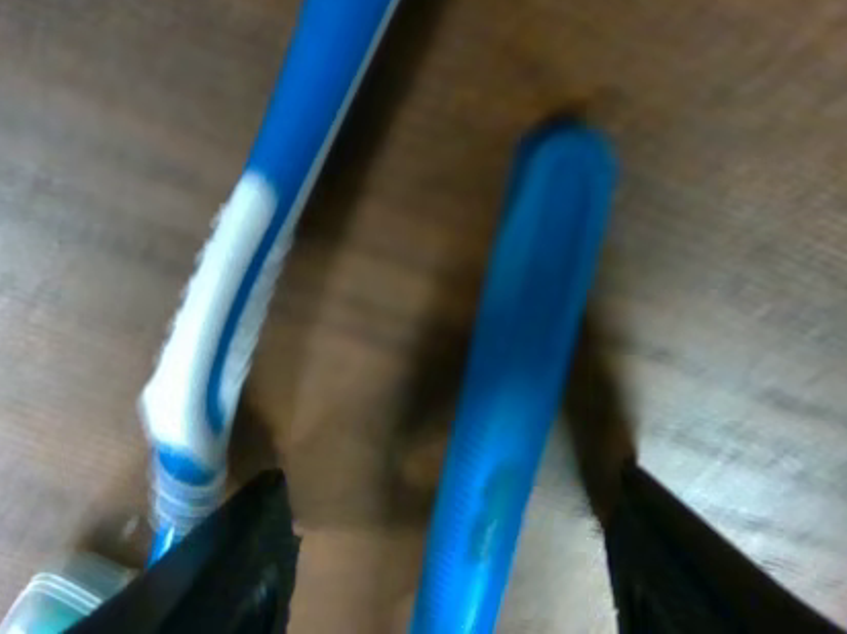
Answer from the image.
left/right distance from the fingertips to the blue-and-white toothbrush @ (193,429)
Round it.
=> Left 3 centimeters.
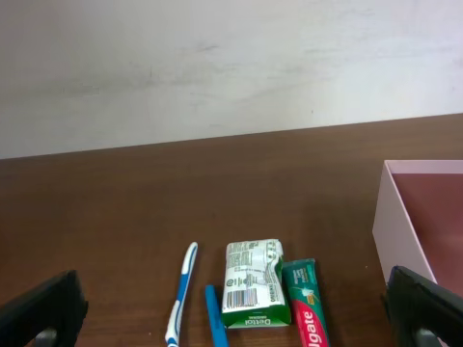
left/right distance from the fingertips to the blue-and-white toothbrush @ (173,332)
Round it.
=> Left 5 centimeters.
